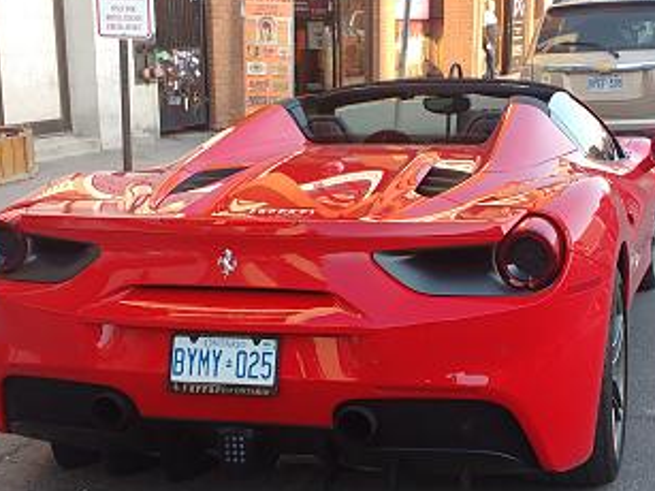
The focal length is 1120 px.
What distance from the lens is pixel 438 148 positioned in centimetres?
433

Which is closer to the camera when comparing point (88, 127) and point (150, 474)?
point (150, 474)

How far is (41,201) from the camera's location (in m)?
3.83

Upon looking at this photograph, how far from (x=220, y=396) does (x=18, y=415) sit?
30.9 inches

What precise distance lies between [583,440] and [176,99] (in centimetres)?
1138

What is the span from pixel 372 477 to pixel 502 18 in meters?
26.2

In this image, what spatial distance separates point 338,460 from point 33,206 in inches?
51.6

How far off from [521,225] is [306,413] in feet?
2.74

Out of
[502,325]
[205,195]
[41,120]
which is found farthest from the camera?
[41,120]

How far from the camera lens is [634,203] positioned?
4.94 m

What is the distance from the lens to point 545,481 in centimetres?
393

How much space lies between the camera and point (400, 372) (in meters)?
3.17

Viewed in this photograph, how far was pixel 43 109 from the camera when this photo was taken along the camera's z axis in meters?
12.6

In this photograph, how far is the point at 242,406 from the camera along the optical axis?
10.9ft

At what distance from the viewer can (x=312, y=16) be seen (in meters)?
18.1

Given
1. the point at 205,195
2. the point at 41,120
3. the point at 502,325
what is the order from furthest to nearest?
1. the point at 41,120
2. the point at 205,195
3. the point at 502,325

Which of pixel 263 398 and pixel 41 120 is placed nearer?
pixel 263 398

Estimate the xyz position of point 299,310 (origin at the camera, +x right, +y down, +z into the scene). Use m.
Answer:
(-0.08, 0.19, 3.24)

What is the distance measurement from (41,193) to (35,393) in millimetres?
751

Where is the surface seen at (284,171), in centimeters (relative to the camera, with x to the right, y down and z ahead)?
(-15, -26, 403)

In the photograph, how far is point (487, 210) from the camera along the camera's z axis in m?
3.34

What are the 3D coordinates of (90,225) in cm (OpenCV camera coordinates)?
(-71, -6, 350)

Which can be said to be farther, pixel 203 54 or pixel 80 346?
pixel 203 54
